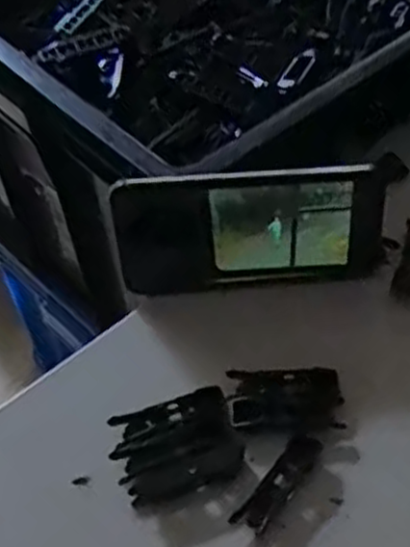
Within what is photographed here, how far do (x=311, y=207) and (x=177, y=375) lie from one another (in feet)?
0.439

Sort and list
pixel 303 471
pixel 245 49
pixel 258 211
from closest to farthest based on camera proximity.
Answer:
pixel 303 471 < pixel 258 211 < pixel 245 49

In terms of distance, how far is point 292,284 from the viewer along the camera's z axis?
492mm

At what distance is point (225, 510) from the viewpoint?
1.313 ft

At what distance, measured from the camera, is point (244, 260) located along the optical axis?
49.1cm

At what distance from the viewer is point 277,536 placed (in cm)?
39.2

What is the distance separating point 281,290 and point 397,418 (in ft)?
0.377

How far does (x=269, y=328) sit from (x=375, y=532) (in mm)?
143

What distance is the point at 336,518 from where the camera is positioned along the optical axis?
395 millimetres

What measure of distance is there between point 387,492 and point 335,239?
17.0 centimetres

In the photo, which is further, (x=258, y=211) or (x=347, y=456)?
(x=258, y=211)

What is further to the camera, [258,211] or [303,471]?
[258,211]

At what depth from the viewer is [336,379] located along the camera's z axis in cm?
44.4

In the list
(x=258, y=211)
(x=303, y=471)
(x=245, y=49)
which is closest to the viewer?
(x=303, y=471)

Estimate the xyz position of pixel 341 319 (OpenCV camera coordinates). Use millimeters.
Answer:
(89, 30, 473)

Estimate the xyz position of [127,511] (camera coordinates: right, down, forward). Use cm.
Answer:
(-4.2, 13.1, 40.1)

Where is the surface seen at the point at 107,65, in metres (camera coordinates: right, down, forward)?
(-0.075, -0.165, 0.634)

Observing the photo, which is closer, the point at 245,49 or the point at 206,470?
the point at 206,470

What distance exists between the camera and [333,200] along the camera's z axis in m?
0.467

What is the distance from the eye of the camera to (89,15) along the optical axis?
2.267ft

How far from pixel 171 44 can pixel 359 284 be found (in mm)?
273

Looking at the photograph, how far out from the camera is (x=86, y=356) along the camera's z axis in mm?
466

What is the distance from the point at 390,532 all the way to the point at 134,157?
0.284 meters
